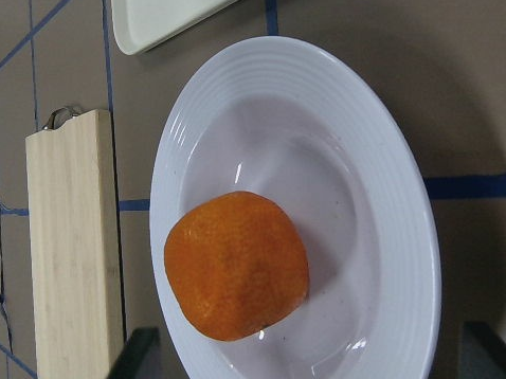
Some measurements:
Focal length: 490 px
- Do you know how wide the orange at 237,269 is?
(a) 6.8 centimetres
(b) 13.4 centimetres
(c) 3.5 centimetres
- a
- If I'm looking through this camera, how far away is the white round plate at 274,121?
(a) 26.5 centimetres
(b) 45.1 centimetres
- a
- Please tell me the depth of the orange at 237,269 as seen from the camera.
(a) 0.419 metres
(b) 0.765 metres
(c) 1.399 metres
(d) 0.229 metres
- d
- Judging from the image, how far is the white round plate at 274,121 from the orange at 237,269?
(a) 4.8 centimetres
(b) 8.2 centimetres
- b
